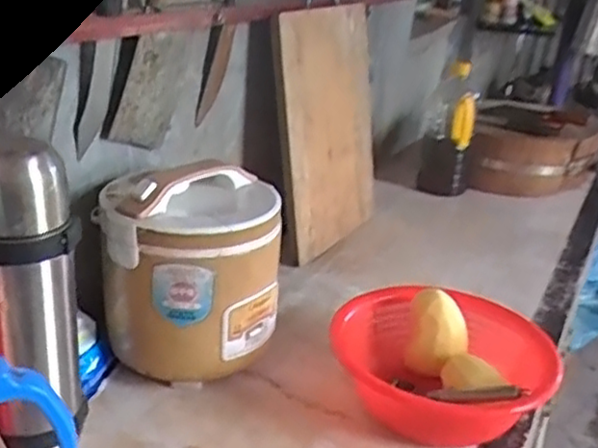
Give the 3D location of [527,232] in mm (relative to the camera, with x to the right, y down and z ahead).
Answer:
(459, 17, 1384)

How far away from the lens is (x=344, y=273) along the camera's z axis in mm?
1143

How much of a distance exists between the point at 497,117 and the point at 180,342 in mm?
1125

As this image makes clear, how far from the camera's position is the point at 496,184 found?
5.387 feet

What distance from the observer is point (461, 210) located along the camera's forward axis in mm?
1399

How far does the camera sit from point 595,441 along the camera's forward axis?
204.0 centimetres

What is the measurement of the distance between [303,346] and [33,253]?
426 millimetres

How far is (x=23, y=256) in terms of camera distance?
60.9 cm

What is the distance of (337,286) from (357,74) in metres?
0.405

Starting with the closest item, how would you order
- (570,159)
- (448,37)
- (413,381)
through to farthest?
1. (413,381)
2. (570,159)
3. (448,37)

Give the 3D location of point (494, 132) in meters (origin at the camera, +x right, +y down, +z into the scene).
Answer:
(0.419, -0.197, 1.476)

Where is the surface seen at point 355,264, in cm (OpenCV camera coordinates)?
(9.7, 7.0, 117.1)

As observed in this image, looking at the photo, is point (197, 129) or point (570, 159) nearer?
point (197, 129)

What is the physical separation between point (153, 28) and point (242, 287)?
0.325 meters

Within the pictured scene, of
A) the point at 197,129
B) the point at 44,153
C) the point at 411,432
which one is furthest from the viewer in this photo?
the point at 197,129

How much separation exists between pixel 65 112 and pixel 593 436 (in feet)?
6.221

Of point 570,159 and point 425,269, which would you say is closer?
point 425,269

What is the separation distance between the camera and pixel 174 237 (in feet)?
2.381

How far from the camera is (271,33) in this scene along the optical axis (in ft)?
3.381

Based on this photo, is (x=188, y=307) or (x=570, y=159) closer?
(x=188, y=307)

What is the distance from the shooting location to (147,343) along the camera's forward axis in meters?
0.785

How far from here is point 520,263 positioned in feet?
3.928

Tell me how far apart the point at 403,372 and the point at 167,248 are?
0.343 m
